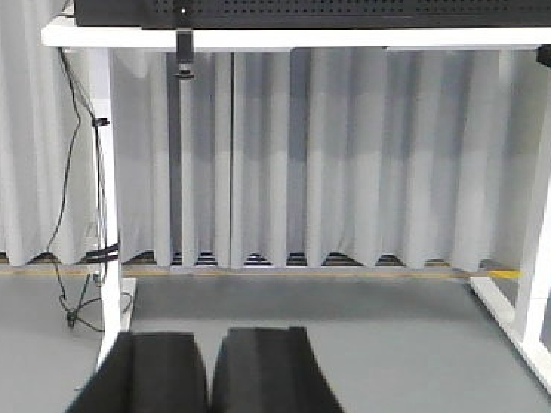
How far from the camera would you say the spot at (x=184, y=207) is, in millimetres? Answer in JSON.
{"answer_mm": 2133}
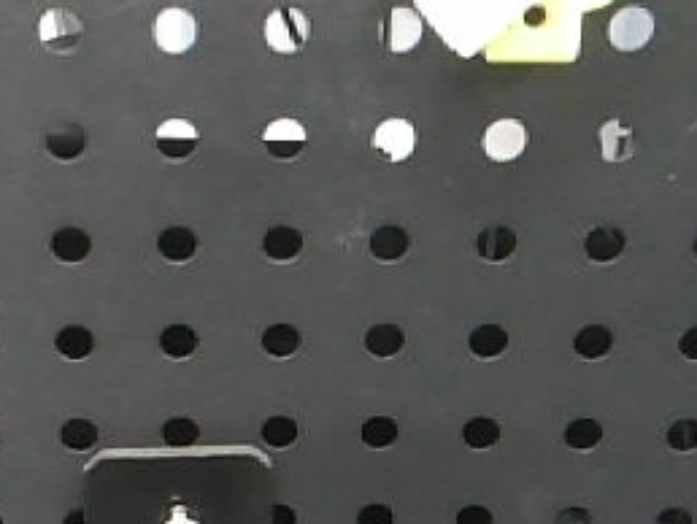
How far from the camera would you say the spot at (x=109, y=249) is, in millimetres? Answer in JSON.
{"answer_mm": 192}
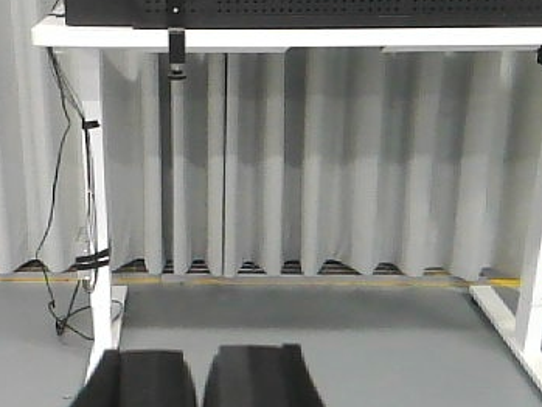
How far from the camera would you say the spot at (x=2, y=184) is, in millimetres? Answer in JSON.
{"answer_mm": 2110}
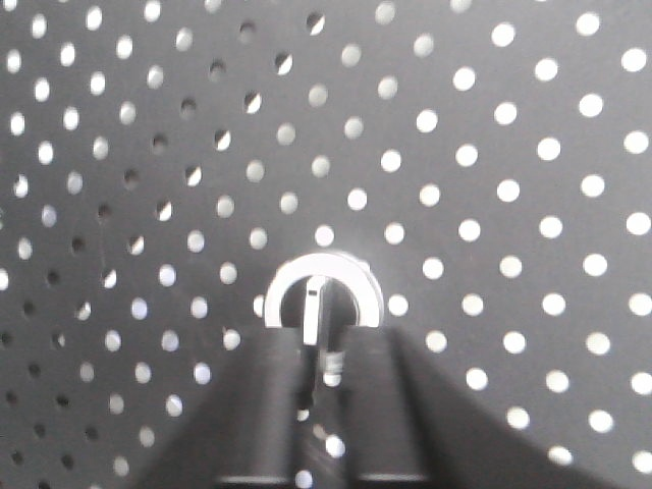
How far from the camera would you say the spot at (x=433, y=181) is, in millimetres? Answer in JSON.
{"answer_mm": 167}
